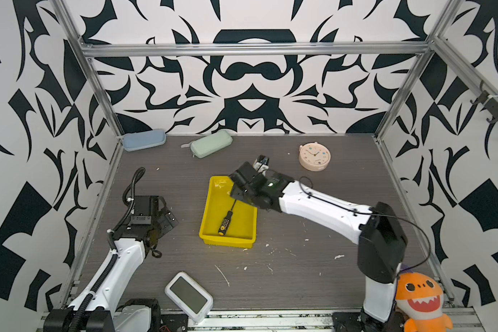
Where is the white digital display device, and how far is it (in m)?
(184, 294), 0.772 m
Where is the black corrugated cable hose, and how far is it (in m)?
(110, 237), 0.594 m
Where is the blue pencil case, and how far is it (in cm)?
(134, 141), 118.8 cm
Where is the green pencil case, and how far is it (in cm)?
(203, 147), 116.7 cm
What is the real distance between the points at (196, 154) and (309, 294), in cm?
66.4
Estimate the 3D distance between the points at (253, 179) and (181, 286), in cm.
39.6
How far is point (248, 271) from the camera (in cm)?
86.1
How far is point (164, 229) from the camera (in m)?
0.794
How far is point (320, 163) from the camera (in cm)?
110.3
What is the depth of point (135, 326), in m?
0.586
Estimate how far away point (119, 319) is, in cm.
55.8
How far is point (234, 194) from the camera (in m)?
0.775
